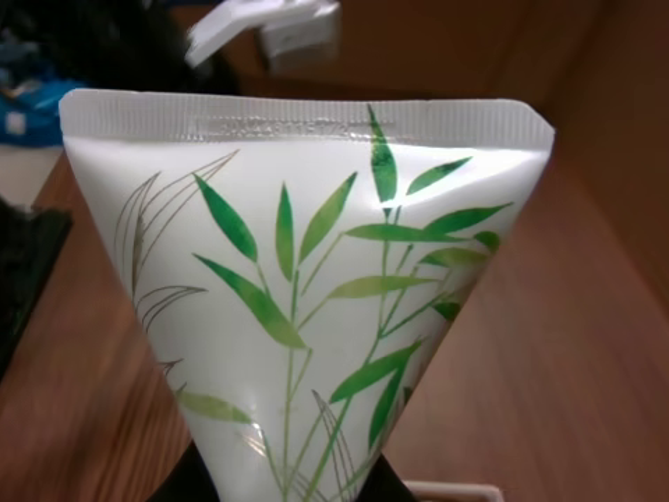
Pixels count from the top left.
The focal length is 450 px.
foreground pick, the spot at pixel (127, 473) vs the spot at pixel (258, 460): spot at pixel (258, 460)
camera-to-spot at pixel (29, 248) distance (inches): 18.3
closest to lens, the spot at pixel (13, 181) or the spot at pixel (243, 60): spot at pixel (243, 60)
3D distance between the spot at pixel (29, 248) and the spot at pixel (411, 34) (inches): 26.4
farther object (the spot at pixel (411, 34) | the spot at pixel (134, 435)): spot at pixel (411, 34)
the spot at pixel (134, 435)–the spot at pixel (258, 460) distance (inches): 15.3
